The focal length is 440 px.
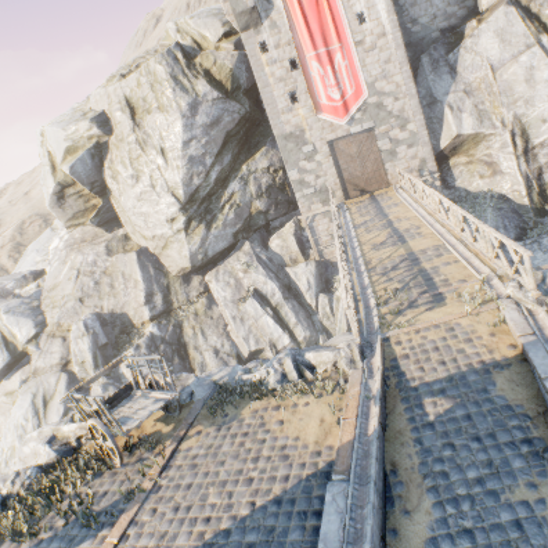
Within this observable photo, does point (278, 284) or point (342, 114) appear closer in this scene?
point (342, 114)

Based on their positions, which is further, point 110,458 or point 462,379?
point 110,458

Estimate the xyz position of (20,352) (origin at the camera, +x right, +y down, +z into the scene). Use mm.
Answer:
(-17114, 5044, 31409)

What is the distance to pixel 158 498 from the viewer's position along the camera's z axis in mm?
8984

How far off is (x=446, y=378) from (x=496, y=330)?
5.90 ft

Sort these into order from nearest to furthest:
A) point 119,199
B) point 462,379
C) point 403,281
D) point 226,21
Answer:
1. point 462,379
2. point 403,281
3. point 226,21
4. point 119,199

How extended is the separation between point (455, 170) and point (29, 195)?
6280 cm

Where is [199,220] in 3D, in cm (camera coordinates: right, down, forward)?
(-487, -369, 2932)

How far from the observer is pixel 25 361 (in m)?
31.5

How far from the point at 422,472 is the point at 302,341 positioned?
20057mm

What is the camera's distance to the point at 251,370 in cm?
1166

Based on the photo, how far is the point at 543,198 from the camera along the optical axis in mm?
23847

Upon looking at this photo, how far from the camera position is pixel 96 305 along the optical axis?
31426 mm

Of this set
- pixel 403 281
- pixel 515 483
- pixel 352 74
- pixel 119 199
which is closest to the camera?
pixel 515 483

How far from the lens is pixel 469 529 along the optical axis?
7.10 meters

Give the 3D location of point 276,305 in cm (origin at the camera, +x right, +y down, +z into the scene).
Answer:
(18, 180, 2862)

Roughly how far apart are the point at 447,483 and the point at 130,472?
20.9ft

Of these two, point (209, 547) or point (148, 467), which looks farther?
point (148, 467)

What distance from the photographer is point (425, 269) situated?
14.1 m

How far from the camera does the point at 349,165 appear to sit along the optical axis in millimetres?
27524

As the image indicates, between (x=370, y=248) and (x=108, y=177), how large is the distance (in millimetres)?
21894

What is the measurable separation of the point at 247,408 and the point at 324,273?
19.5 meters

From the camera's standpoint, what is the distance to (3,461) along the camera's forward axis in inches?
1066
